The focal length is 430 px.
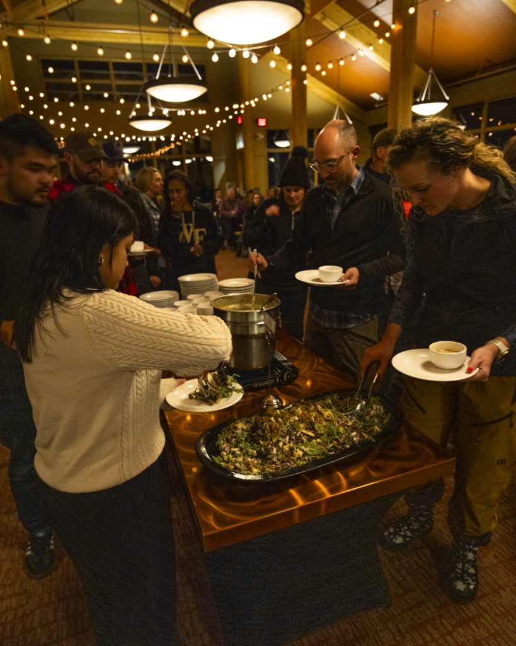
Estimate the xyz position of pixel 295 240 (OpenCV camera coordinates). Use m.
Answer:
(0.21, -0.47, 2.41)

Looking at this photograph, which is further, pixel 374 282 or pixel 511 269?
pixel 374 282

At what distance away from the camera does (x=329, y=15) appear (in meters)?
8.76

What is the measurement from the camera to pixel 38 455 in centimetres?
116

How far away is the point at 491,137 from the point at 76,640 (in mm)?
11218

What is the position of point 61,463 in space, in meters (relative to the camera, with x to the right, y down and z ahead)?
(-0.50, 0.35, 1.08)

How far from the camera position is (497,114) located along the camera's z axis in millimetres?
9469

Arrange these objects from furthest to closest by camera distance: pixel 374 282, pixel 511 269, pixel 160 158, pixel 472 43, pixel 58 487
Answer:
1. pixel 160 158
2. pixel 472 43
3. pixel 374 282
4. pixel 511 269
5. pixel 58 487

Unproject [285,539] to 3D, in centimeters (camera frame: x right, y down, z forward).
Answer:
(8, 64, 126)

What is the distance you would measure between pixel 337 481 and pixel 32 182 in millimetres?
1554

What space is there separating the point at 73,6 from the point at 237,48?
8144 millimetres

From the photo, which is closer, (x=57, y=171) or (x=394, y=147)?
(x=394, y=147)

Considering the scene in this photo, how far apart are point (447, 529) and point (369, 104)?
44.6 feet

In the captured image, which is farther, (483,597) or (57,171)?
(57,171)

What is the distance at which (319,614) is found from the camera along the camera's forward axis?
58.9 inches

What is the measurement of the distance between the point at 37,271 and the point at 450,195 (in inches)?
49.8

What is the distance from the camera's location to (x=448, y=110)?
10234 millimetres

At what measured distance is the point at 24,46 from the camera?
11.6 meters

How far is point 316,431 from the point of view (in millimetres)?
1226

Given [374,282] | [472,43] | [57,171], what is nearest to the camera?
[374,282]

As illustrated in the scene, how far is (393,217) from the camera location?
2100mm

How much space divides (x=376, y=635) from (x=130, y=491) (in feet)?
3.55

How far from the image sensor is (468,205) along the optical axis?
144 centimetres
